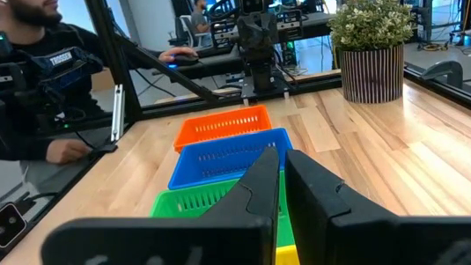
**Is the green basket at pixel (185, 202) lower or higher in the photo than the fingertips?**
Lower

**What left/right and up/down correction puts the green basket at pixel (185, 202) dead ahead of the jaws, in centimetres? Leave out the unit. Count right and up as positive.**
(-9.1, -15.2)

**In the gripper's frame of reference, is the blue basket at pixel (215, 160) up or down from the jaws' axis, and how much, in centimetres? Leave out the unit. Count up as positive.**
-16.0

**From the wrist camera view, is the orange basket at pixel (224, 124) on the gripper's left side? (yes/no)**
Yes

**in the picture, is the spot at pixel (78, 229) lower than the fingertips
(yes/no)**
Yes

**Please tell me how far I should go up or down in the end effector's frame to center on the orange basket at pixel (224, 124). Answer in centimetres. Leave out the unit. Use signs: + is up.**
-14.3

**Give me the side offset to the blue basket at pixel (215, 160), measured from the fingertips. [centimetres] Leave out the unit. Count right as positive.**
-7.3

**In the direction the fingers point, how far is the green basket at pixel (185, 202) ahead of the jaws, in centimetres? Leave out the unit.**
16.3

